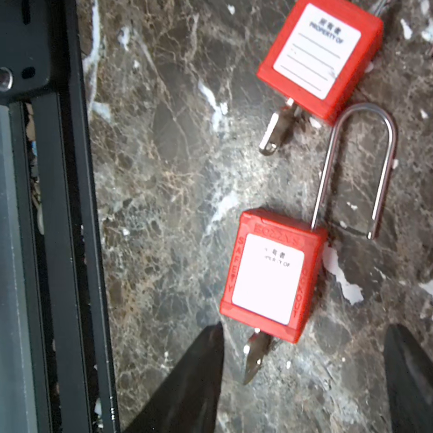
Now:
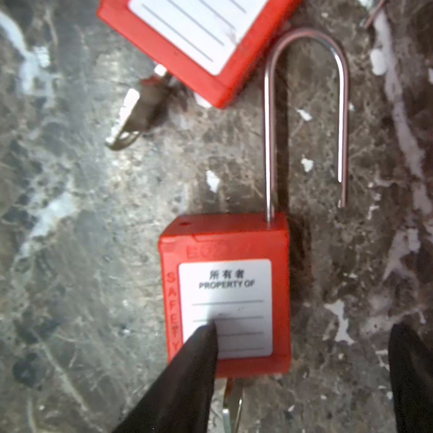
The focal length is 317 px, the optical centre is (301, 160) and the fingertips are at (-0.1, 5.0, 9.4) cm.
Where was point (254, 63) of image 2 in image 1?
[347, 90]
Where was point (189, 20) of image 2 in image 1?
[307, 69]
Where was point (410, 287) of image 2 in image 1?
out of view
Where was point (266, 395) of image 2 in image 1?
[372, 366]
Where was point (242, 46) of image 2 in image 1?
[339, 78]
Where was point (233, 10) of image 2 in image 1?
[332, 58]
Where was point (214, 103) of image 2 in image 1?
[323, 117]
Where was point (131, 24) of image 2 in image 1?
[274, 77]
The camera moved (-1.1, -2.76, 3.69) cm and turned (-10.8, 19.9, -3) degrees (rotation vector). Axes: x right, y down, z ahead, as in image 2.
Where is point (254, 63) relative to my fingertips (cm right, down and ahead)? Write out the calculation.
Match in image 1: (347, 90)
Lens distortion: small
With the camera's turn undone = (347, 90) rotated by (10.8, -19.9, 3) degrees = (240, 22)
Disparity in y = 22 - 63 = -41 px
Pixels from centre = 22 - 160 = -138 px
Depth = (focal length * move down - pixels from centre * move ahead) / disparity = (317 * (-2.76) - (-138) * 3.69) / (-41) = (-874.92 - (-509.22)) / (-41) = -365.7 / (-41) = 8.9 cm
Right of the camera = (x - centre x) * depth / focal length = (254 - 301) * 8.9 / 317 = -1.3 cm
Down from the camera = (y - centre y) * depth / focal length = (63 - 160) * 8.9 / 317 = -2.7 cm
Offset = (right, down, depth) - fingertips = (-1.3, -2.7, 8.9) - (-0.1, 5.0, 9.4) = (-1.2, -7.7, -0.5) cm
Is that point where the fingertips would close? no
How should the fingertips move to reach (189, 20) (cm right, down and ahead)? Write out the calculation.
Match in image 1: (307, 69)
Lens distortion: small
With the camera's turn undone = (307, 69) rotated by (10.8, -19.9, 3) degrees = (196, -11)
Disparity in y = -11 - 20 = -31 px
Pixels from centre = -11 - 160 = -171 px
Depth = (focal length * move down - pixels from centre * move ahead) / disparity = (317 * (-2.76) - (-171) * 3.69) / (-31) = (-874.92 - (-630.99)) / (-31) = -243.93 / (-31) = 7.9 cm
Right of the camera: about -2.8 cm
Down from the camera: about -3.3 cm
Offset = (right, down, depth) - fingertips = (-2.8, -3.3, 7.9) - (-0.1, 5.0, 9.4) = (-2.7, -8.3, -1.5) cm
Is that point where the fingertips would close? no
